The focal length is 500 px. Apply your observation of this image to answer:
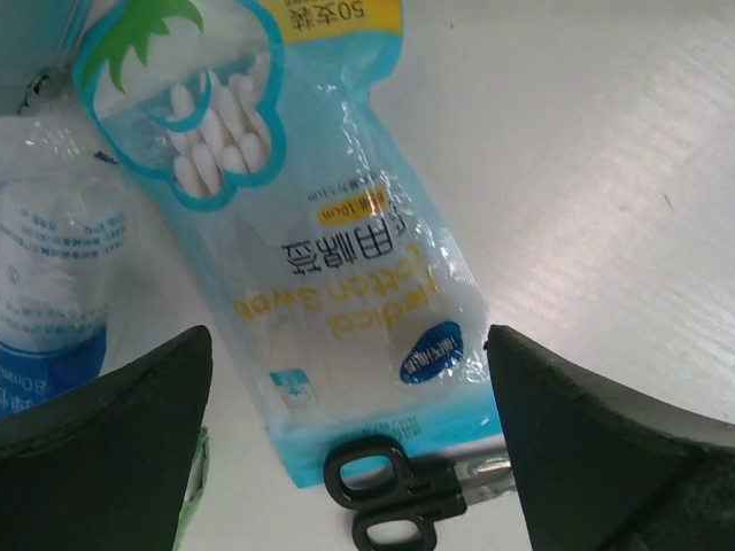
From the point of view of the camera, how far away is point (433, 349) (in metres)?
0.158

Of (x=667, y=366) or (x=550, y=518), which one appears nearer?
(x=550, y=518)

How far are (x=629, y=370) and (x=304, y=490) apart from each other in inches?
5.08

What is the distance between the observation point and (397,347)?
0.510ft

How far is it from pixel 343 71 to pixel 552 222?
8.0 cm

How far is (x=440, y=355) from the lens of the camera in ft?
0.523

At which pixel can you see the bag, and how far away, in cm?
(326, 253), 13.8 cm

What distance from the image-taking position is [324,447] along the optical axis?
18.1 cm

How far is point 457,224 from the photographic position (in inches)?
6.15

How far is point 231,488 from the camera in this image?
19.4 centimetres

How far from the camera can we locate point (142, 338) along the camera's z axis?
0.171m

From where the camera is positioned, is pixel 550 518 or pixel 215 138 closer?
pixel 550 518

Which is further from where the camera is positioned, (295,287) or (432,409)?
(432,409)

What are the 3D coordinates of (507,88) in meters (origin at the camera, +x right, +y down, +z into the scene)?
(0.040, -0.053, 0.142)

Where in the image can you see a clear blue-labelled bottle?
(49, 288)

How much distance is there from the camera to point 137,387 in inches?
3.78

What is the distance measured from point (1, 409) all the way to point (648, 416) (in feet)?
0.563

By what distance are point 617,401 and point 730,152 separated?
10.6cm

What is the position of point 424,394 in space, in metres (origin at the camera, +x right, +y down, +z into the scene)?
(0.019, 0.041, 0.169)
